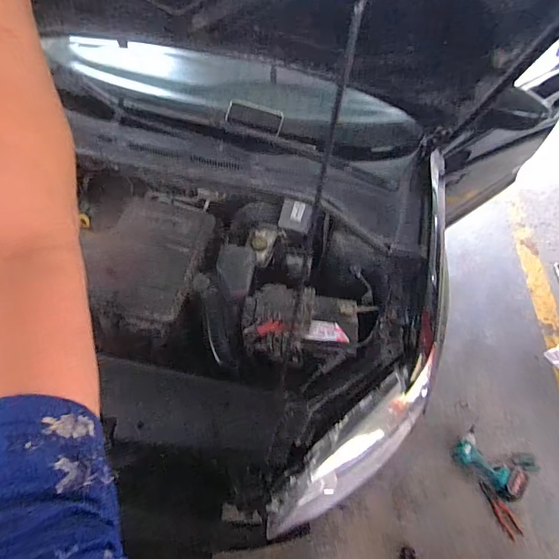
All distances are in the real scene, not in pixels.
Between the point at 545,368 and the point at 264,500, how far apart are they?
1.517 meters

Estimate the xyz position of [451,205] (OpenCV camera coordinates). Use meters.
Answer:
(0.845, -0.365, 1.928)

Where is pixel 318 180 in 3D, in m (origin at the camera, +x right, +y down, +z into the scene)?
(0.110, -0.275, 1.094)

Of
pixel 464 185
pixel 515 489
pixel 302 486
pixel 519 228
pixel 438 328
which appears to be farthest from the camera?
pixel 519 228

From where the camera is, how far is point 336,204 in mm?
1097

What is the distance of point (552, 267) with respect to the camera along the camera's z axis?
82.25 inches

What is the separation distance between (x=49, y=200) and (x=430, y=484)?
159.9 cm

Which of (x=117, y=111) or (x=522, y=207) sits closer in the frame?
(x=117, y=111)

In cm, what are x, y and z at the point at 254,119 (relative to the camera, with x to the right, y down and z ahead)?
(-7.4, -47.1, 115.8)

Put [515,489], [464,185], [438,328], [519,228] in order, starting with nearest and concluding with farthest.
[438,328] < [515,489] < [464,185] < [519,228]

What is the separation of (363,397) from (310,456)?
17.2cm

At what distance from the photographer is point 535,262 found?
2.132 m

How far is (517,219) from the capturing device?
2.334 meters

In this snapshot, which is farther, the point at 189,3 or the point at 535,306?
the point at 535,306

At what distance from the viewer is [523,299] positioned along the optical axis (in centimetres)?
202.6

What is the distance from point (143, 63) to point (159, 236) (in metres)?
0.777

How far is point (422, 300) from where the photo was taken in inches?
39.84

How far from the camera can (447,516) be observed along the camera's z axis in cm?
140.2

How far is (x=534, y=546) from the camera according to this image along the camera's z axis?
135.2 centimetres

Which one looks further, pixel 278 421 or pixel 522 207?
pixel 522 207

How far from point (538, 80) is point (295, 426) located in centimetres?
157.4

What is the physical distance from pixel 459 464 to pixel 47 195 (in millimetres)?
1668

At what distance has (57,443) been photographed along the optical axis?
205 millimetres
